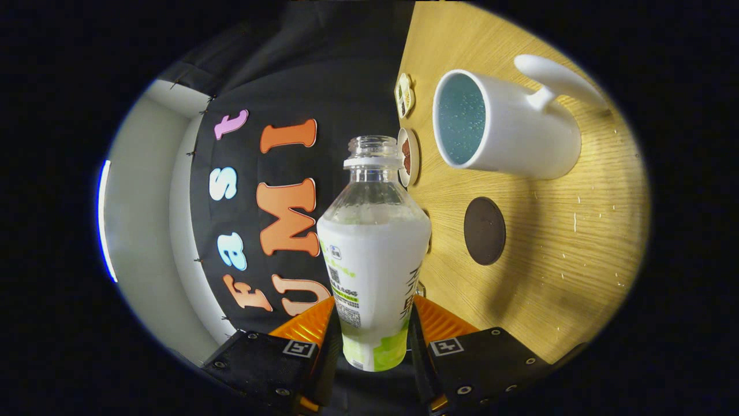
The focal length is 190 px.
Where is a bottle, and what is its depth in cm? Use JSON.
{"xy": [373, 227], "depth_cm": 7.9}
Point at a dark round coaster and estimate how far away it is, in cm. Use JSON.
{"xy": [483, 217], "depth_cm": 22.1}
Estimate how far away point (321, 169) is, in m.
0.70
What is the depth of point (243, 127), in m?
0.70
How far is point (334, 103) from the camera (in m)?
0.69
